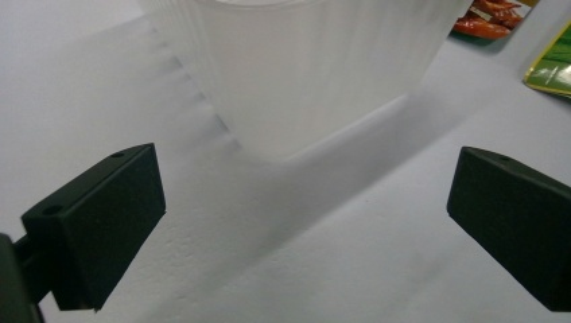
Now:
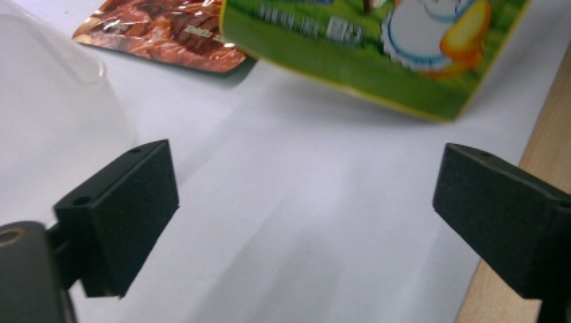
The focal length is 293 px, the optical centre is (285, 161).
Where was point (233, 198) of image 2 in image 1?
[513, 143]
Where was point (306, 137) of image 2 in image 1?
out of view
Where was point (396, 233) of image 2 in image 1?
out of view
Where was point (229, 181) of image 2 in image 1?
[505, 129]
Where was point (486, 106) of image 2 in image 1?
out of view
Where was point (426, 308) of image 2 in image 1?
out of view
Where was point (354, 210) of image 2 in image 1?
out of view
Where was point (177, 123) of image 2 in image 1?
[443, 72]
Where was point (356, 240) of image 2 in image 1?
out of view
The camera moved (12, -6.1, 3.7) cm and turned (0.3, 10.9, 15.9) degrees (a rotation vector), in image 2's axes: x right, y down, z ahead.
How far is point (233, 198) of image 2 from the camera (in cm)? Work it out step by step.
Match in image 1: (513, 143)
Lens distortion: small
Without the rotation = (513, 143) rotated by (-0.3, -10.9, -15.9) degrees = (423, 99)
Parallax in x = 423 - 233 = 190 px
Pixels from centre = 423 - 285 = 138 px
Depth = (focal length · move right - pixels from centre · move ahead) / parallax = (293 · 12 - 138 · 3.7) / 190 = (3516 - 510.6) / 190 = 3005.4 / 190 = 15.8 cm
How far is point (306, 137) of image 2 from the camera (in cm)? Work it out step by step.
Match in image 1: out of view, so can't triangulate
Depth ≈ 17.8 cm
